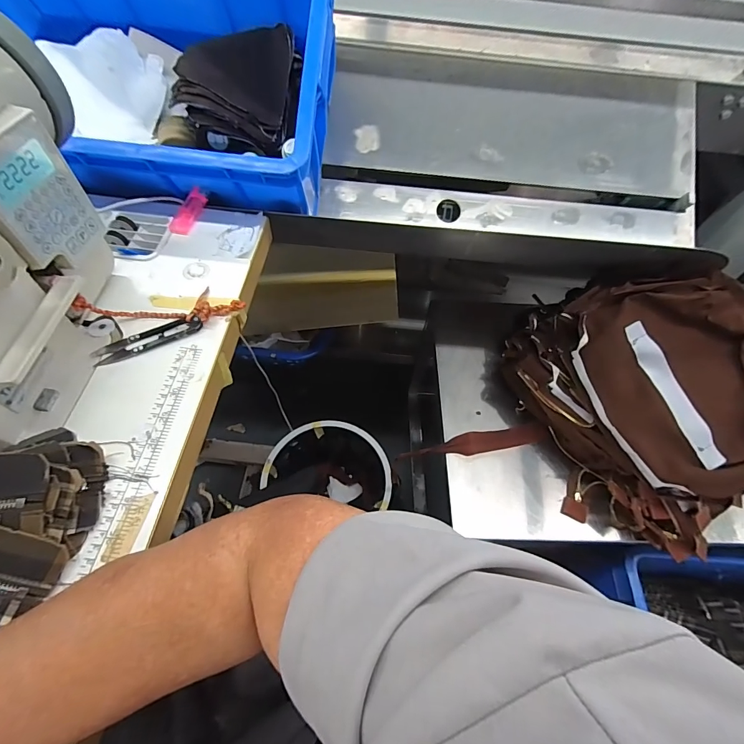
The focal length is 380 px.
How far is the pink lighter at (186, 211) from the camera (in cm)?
48.2
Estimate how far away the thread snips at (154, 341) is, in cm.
38.3
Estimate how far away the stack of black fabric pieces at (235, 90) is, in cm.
53.2
